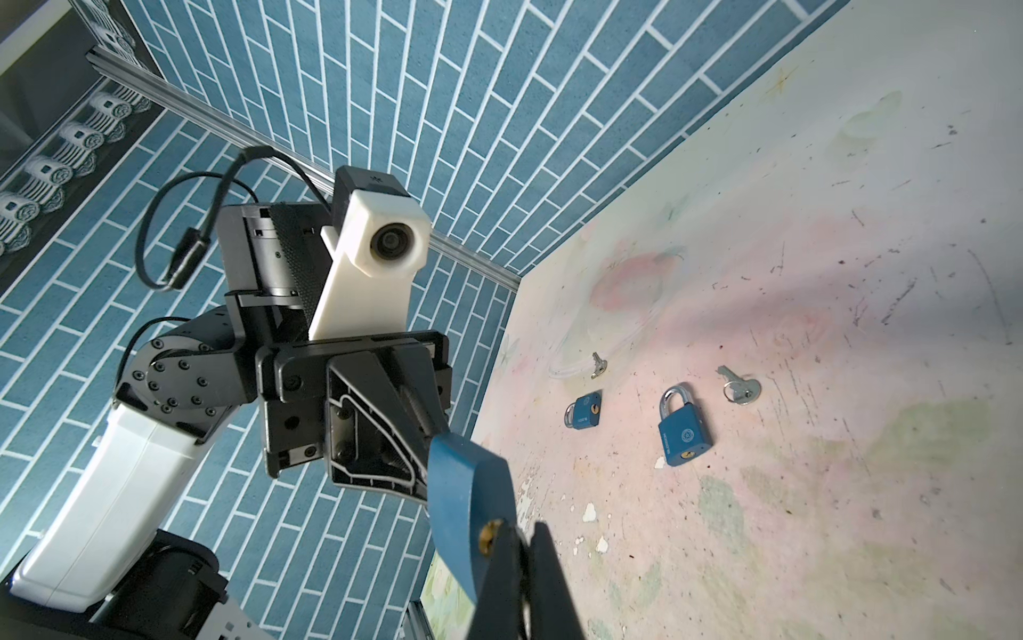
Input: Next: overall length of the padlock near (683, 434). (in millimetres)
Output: About 61mm.
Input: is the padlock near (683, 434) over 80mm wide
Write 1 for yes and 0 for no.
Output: 0
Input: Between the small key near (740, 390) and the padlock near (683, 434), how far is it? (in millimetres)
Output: About 53mm.
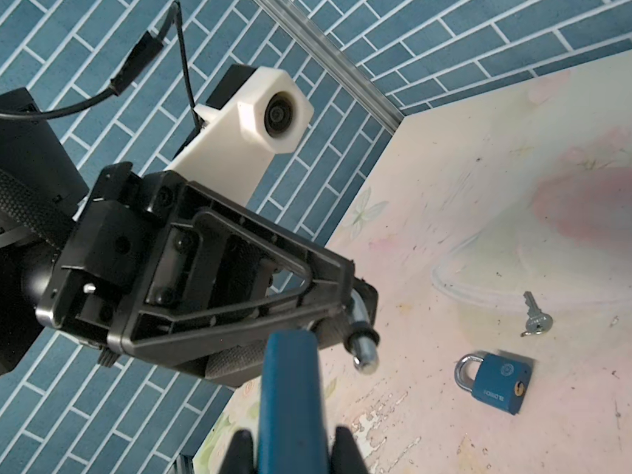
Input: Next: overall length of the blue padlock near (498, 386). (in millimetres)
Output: About 65mm.
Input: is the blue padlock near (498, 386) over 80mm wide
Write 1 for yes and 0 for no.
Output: 0
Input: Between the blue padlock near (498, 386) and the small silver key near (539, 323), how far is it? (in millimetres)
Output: About 62mm.
